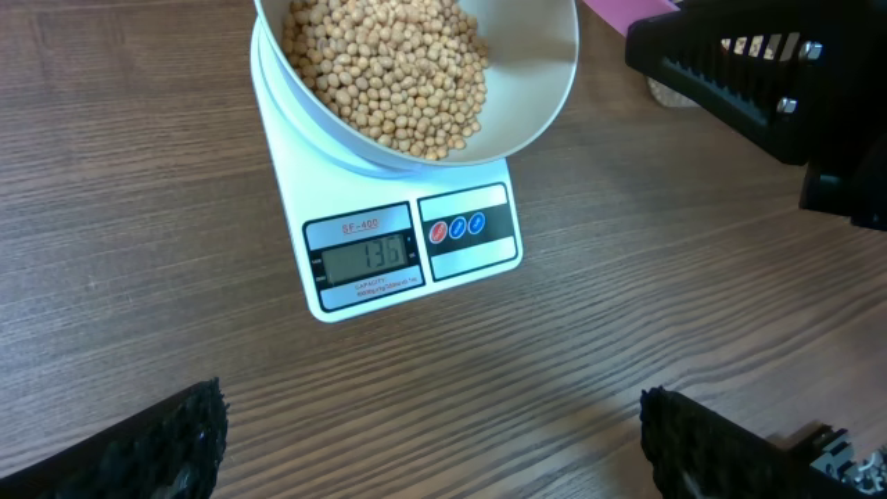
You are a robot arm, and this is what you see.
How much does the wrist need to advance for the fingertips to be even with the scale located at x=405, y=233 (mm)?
191 millimeters
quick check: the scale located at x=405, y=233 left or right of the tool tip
Left
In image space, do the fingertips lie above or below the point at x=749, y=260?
Below
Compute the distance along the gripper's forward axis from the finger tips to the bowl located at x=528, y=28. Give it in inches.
9.1 inches
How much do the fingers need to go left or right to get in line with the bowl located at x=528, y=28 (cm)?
5.1 centimeters right
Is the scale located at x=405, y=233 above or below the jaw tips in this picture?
Above
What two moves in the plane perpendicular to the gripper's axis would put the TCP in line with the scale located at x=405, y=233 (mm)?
25 millimeters left and 44 millimeters down
